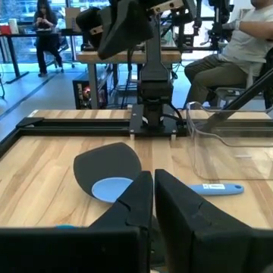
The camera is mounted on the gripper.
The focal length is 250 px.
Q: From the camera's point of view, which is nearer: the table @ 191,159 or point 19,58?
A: The table @ 191,159.
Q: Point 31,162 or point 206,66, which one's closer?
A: Point 31,162.
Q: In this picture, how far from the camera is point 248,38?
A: 185 centimeters.
